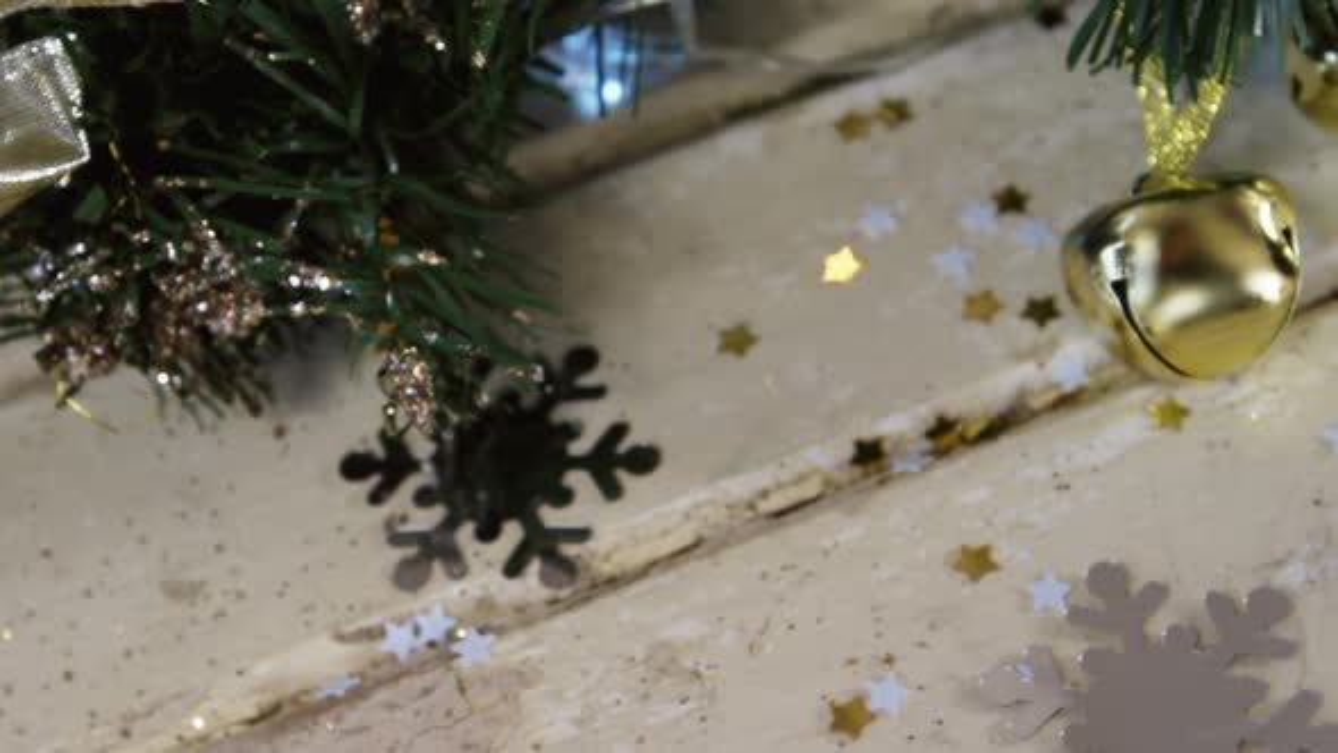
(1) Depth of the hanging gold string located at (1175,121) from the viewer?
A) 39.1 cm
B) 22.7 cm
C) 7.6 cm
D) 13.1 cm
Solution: A
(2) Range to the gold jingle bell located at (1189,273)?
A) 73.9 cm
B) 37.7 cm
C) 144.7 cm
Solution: B
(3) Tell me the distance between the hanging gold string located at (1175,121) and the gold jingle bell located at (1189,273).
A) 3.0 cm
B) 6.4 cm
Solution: A
